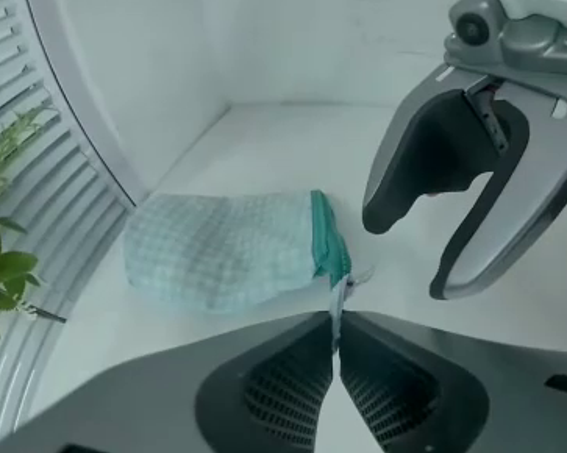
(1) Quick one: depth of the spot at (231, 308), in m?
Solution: 0.220 m
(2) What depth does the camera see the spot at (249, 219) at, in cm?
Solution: 27.4 cm
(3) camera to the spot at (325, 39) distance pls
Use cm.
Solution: 33.8 cm
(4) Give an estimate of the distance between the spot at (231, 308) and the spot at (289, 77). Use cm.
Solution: 42.1 cm
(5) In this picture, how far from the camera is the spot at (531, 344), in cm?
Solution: 12.5 cm
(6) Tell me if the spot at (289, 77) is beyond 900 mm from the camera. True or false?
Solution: False
